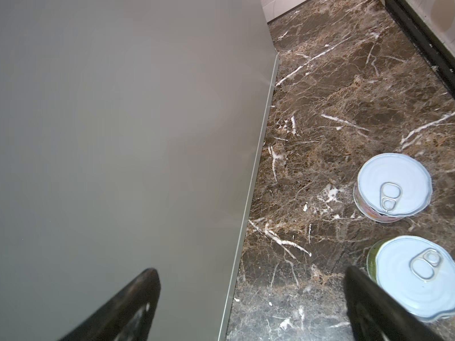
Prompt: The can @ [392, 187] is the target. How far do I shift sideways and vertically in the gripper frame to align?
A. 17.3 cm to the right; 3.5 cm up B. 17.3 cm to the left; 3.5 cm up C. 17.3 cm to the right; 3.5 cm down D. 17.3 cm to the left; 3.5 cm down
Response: C

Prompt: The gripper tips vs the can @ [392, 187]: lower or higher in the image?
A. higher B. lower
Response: B

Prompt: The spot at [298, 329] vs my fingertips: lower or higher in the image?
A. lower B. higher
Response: A

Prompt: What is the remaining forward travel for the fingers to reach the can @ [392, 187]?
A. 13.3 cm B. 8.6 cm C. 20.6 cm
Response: A

